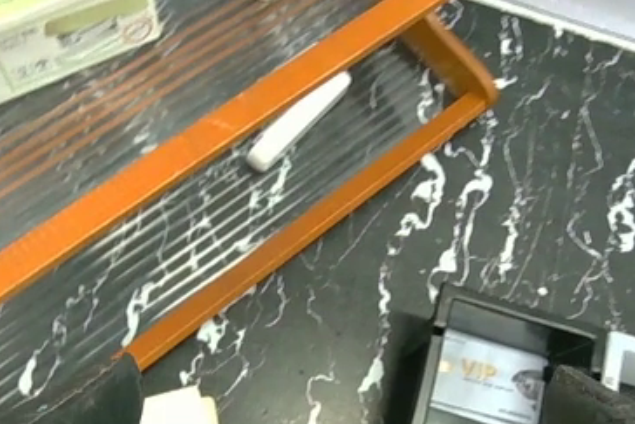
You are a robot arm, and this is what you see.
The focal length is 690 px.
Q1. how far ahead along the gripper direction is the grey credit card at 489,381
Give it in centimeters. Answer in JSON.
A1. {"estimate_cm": 19.5}

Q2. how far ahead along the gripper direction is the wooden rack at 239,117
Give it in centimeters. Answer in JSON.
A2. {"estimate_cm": 22.7}

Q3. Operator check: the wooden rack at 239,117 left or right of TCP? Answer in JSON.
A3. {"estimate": "left"}

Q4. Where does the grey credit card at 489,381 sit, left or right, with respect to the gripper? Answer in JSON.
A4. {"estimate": "right"}

